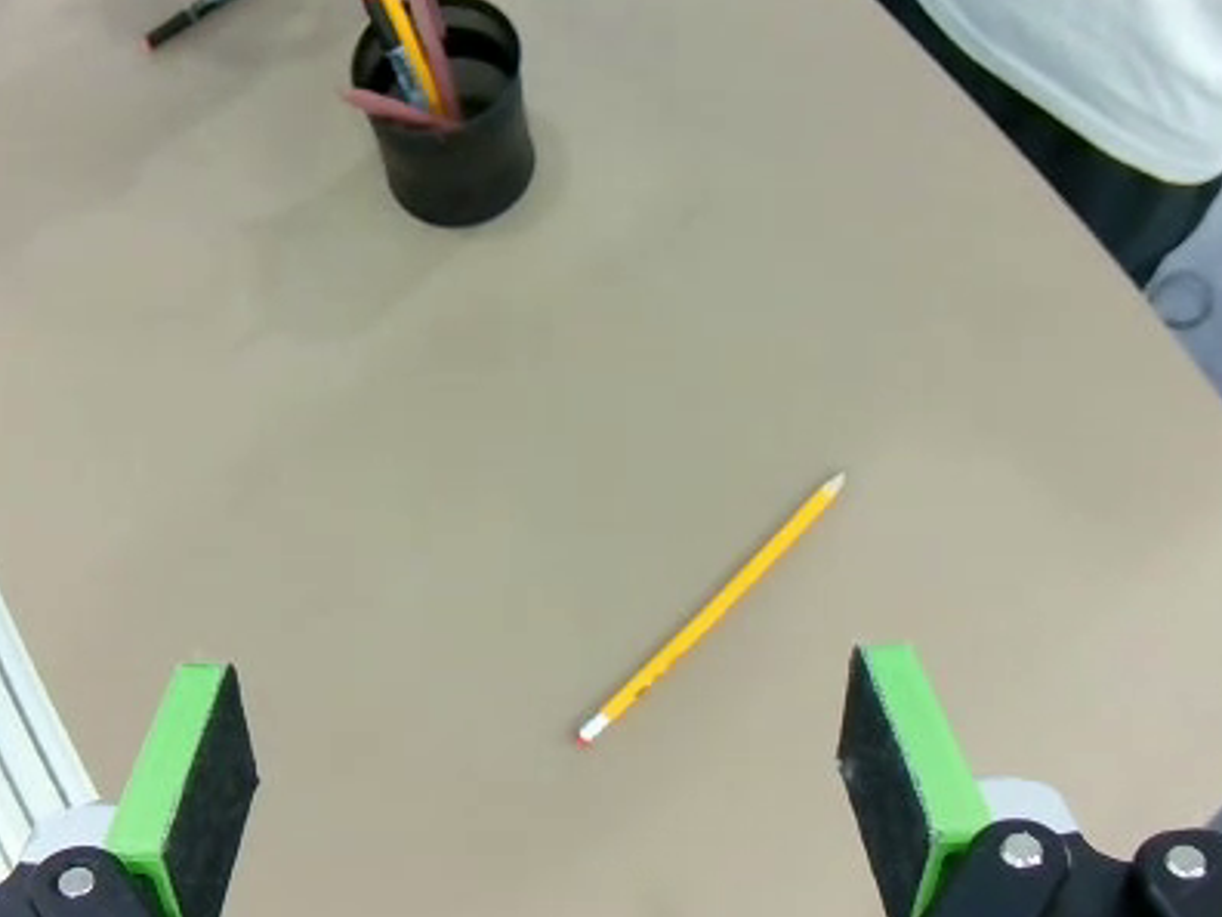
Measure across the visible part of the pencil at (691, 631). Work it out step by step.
Actual span ≈ 18.1 cm
Edge pixels: (579, 746), (843, 478)
Apparent span = √((843 − 579)² + (746 − 478)²) = 376 px
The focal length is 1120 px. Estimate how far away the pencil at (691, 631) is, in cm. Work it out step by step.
Distance = focal length × actual span / apparent span = 1120 × 18.1 / 376 = 53.9 cm
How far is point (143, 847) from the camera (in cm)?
10.3
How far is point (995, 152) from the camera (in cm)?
58.9
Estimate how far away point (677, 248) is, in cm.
58.3
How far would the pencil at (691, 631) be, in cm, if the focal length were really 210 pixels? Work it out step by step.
Distance = focal length × actual span / apparent span = 210 × 18.1 / 376 = 10.1 cm
